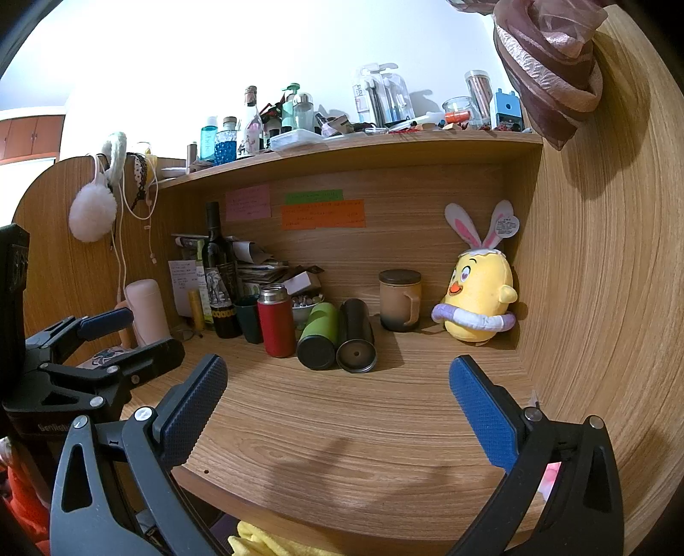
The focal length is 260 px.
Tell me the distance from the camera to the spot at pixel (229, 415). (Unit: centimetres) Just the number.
31.0

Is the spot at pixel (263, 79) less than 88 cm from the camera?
yes

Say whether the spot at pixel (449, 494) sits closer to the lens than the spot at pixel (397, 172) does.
yes

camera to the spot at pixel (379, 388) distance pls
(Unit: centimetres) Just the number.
36.5

